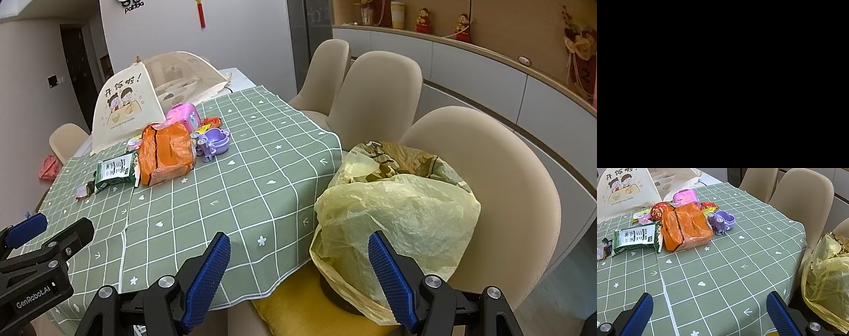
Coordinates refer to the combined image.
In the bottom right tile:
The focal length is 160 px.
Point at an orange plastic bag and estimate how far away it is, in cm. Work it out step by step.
Location: (684, 227)
Edge pixels: (661, 230), (707, 221)
Apparent size = √((707 − 661)² + (230 − 221)²) = 47 px
Actual size ≈ 12.3 cm
Depth = focal length × actual size ÷ apparent size = 160 × 12.3 ÷ 47 = 41.9 cm
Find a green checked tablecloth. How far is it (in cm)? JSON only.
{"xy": [700, 269], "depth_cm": 34.6}
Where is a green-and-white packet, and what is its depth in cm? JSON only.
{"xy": [635, 239], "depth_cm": 39.5}
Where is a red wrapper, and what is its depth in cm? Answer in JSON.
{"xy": [658, 209], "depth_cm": 47.6}
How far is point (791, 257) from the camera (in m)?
0.349
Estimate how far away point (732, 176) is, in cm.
204.7
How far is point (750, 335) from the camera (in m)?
0.265
